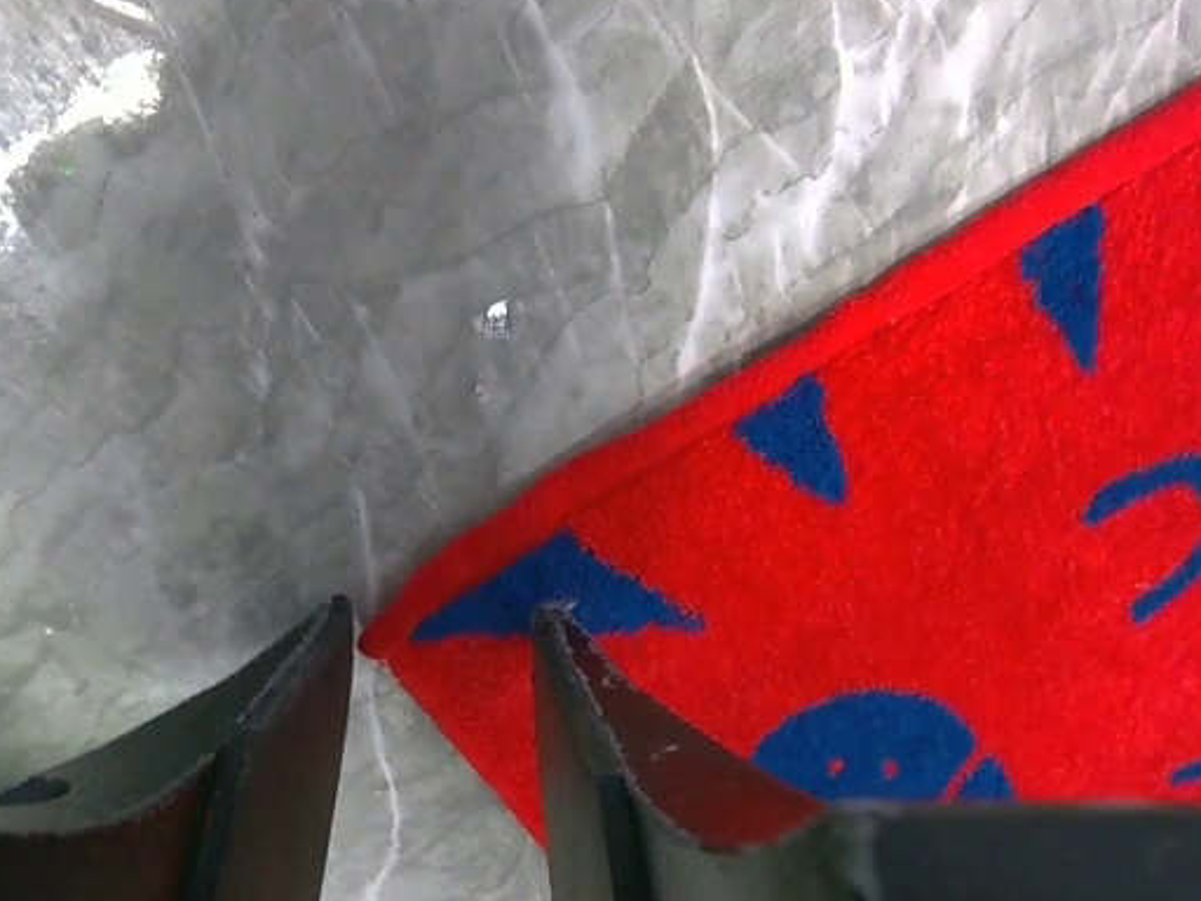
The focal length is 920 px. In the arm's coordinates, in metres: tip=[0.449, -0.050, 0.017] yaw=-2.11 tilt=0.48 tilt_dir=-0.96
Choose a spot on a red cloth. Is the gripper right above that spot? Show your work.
Red cloth: at (913, 561)
Where the gripper would land: (433, 606)
Gap right in the image: about 0.091 m
Gap up in the image: about 0.000 m
Image right, in the arm's axes = (cos(yaw), sin(yaw)) = (cos(-2.11), sin(-2.11)) = (-0.513, -0.858)
Image up, in the arm's axes = (-sin(yaw), cos(yaw)) = (0.858, -0.513)
Move = gap right * image right + gap up * image up = 0.091 * (-0.513, -0.858) + 0.000 * (0.858, -0.513) = (-0.047, -0.078) m
New position = tip + move = (0.449, -0.050) + (-0.047, -0.078) = (0.402, -0.128) m
Length of the move = sqrt((-0.047)^2 + (-0.078)^2) = 0.091 m
Lined up (within 0.02 m)? 0.091 >= 0.02, so no
